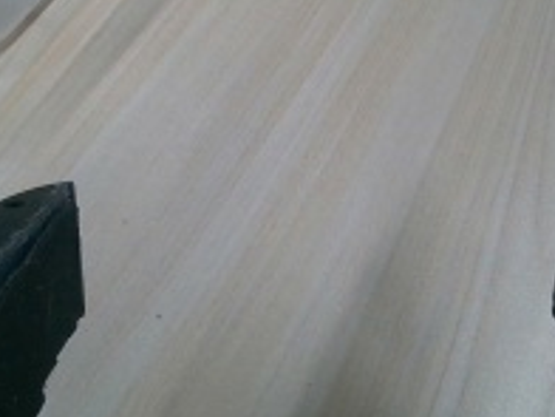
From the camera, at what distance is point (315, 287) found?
0.492 ft

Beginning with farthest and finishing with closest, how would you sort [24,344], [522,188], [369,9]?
[369,9] → [522,188] → [24,344]

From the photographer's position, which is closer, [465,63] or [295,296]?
[295,296]

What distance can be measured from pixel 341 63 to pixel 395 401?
96 mm

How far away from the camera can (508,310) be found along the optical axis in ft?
0.50

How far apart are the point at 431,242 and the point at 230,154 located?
5.7 cm

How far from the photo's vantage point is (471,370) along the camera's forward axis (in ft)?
0.47

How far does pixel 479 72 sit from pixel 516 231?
5.2cm

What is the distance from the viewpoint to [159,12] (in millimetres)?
185

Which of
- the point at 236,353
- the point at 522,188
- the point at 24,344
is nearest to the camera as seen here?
the point at 24,344

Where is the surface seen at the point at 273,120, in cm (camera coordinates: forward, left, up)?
(17.1, 0.1, 2.5)

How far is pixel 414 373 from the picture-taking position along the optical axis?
0.14m

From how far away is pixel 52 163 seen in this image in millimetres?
159

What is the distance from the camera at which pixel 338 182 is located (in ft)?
0.54

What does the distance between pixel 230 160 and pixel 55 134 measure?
48 mm

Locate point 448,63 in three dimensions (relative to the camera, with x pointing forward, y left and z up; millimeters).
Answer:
(185, -52, 44)

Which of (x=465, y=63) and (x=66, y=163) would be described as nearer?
(x=66, y=163)

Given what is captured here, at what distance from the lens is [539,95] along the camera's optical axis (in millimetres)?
182

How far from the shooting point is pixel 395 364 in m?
0.14

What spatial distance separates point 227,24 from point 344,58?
3.7cm

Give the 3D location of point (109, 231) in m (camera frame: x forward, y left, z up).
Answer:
(0.152, 0.042, -0.006)

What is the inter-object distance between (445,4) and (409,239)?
3.38 inches

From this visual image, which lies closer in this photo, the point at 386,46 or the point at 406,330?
the point at 406,330
